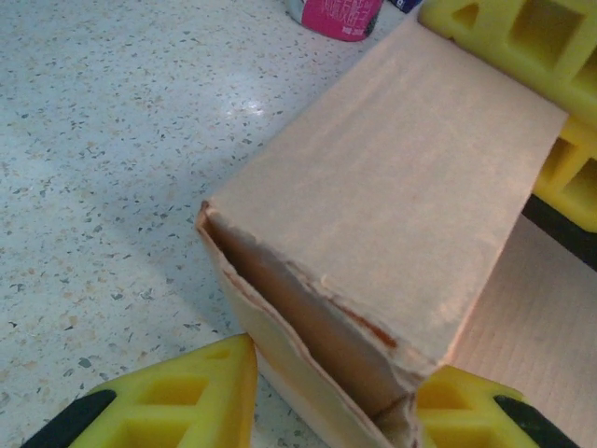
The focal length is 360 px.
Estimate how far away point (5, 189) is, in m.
0.171
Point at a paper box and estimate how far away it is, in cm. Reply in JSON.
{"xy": [392, 187], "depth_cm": 6.0}
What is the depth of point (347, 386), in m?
0.065
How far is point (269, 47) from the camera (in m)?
0.236
